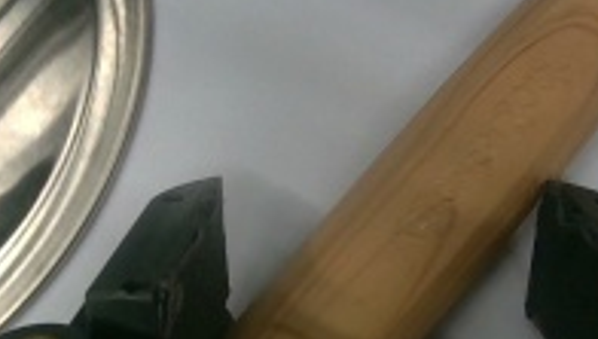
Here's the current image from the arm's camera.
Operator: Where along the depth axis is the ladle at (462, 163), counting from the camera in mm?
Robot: 98 mm
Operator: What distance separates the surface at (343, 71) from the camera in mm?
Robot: 125 mm
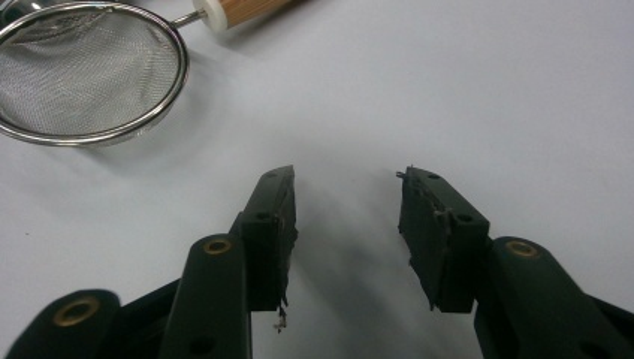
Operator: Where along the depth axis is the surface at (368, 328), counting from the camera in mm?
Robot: 102 mm
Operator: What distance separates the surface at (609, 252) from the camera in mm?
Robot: 112 mm
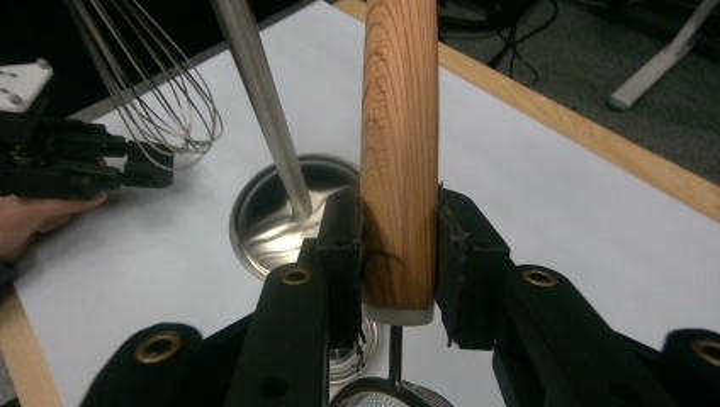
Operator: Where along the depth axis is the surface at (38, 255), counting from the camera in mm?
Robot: 355 mm
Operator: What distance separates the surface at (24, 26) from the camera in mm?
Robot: 990 mm
